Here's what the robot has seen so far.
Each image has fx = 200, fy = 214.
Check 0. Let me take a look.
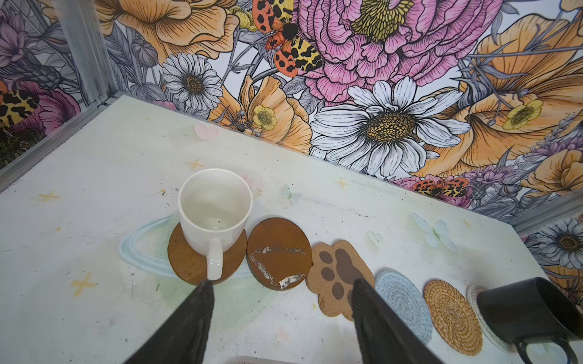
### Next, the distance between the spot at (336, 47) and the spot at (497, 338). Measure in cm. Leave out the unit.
56.7

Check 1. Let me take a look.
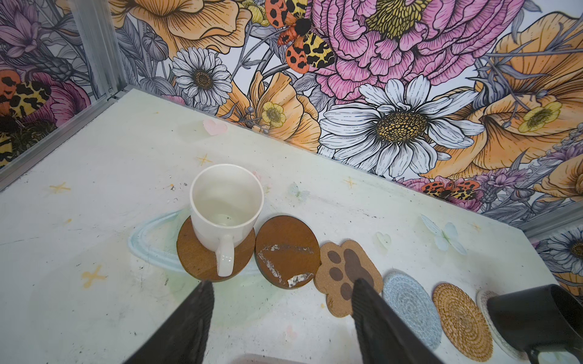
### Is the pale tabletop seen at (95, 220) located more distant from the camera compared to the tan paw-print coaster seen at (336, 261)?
nope

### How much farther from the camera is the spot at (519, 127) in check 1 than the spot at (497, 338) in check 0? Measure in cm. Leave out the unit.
6.2

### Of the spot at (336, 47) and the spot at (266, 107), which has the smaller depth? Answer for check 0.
spot at (336, 47)

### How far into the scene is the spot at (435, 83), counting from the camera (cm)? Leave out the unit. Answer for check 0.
39.7

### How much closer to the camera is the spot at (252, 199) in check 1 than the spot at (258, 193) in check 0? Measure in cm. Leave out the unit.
13.4

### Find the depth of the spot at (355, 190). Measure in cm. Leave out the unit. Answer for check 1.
47.8

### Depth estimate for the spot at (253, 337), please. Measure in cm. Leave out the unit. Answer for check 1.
25.5

